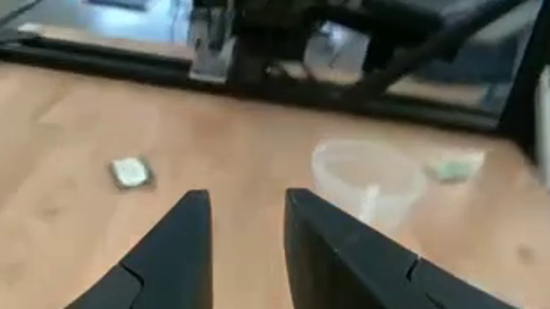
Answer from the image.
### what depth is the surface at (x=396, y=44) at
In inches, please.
42.1 in

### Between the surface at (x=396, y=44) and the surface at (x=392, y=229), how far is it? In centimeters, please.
58.1 cm

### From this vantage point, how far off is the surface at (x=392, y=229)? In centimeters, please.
56.6 cm

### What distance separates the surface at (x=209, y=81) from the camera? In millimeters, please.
770 mm

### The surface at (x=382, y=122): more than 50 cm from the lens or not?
yes

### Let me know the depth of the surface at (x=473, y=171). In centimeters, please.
70.8 cm

